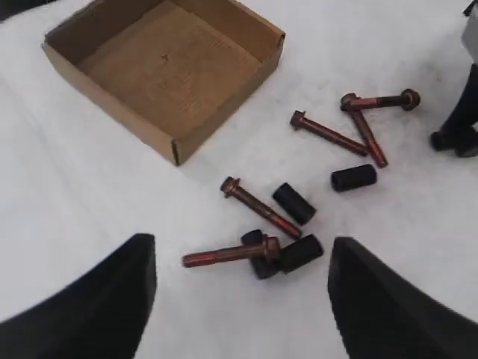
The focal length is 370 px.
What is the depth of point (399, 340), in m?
0.07
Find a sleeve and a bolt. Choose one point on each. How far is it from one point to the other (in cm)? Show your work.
Sleeve: at (352, 179), depth ≈ 29.8 cm
Bolt: at (258, 206), depth ≈ 28.9 cm
Difference in the image plane ≈ 8.0 cm
Depth difference = 29.8 - 28.9 = 0.9 cm
Distance = sqrt(difference in the image plane^2 + depth difference^2) = sqrt(8.0^2 + 0.9^2) = 8.1 cm
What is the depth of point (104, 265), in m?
0.09
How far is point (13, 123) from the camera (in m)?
0.32
